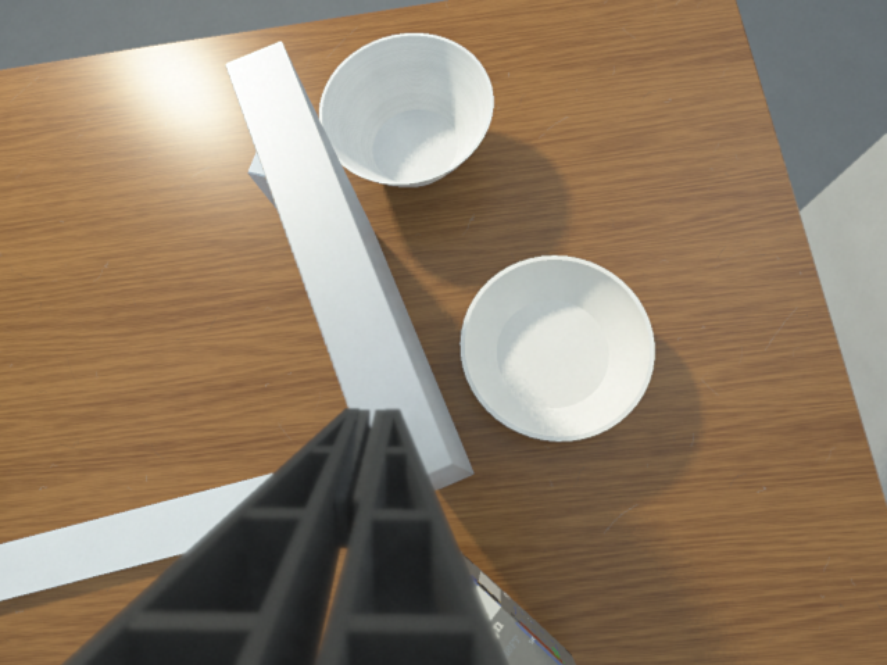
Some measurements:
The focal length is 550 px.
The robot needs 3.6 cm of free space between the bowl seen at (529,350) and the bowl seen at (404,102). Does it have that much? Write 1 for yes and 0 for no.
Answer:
1
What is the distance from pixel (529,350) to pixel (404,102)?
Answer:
17.6 cm.
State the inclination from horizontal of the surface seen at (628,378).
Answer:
46°.
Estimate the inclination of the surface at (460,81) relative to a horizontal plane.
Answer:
62°.
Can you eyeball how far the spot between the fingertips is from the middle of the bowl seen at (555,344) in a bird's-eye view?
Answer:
8.0 cm.
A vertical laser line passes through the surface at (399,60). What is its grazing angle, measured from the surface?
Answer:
28°.
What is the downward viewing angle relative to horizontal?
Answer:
74°.
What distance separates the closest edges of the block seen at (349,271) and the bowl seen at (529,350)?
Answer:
1.6 cm.
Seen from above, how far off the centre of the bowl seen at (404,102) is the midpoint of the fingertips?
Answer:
19.2 cm.
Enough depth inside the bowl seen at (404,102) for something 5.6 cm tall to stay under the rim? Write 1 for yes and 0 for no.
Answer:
0
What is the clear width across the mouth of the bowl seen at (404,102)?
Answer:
9.4 cm.
